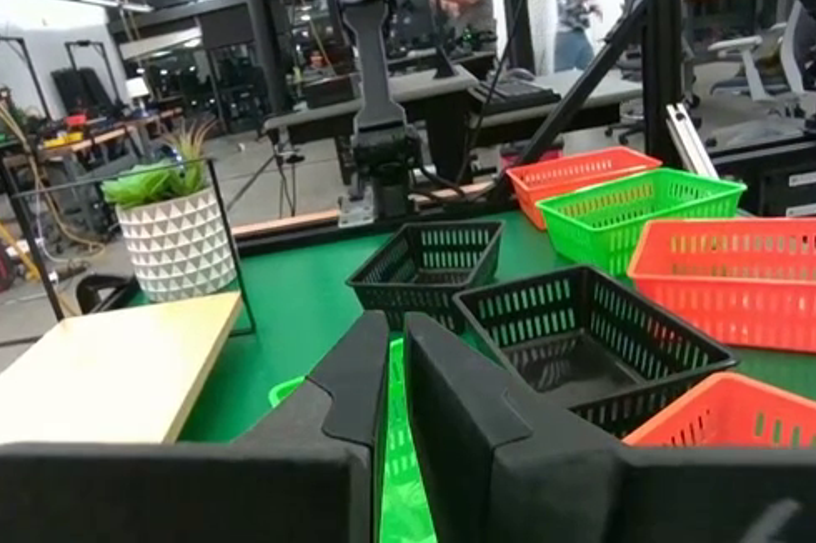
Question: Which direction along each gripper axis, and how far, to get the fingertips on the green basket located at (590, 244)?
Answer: The hand-frame displacement from the fingertips to the green basket located at (590, 244) is 21.2 cm right, 10.6 cm down and 35.9 cm forward.

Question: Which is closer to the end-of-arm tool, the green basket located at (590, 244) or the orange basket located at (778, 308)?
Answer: The orange basket is the closer one.

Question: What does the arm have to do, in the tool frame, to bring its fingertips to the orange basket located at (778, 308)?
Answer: It's 26.6 cm right, 9.6 cm down and 20.9 cm forward.

